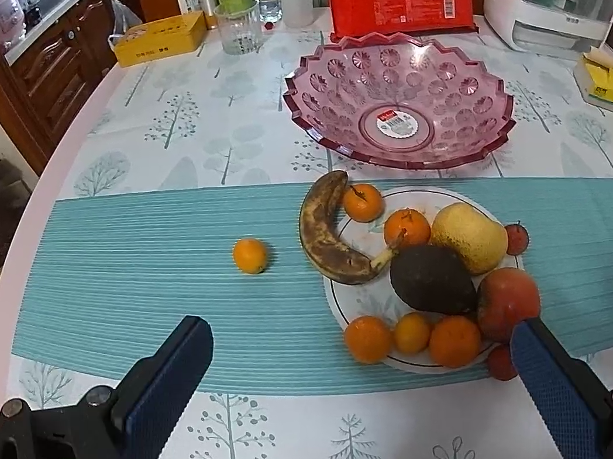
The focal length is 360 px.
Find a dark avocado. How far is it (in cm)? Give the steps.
Position in the image: (429, 277)
Opposite edges: (390, 279), (471, 279)
Size in pixels = 471 - 390 = 81 px
True size ≈ 6.8 cm
Depth = focal length · true size / size in pixels = 360 · 6.8 / 81 = 30.2 cm
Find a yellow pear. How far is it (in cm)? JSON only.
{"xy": [481, 240], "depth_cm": 29.7}
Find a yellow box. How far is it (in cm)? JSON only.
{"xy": [176, 35], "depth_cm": 55.3}
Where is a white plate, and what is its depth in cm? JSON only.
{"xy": [374, 298], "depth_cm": 32.9}
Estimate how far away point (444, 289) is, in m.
0.286
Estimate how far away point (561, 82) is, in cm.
55.9
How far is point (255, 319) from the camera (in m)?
0.313
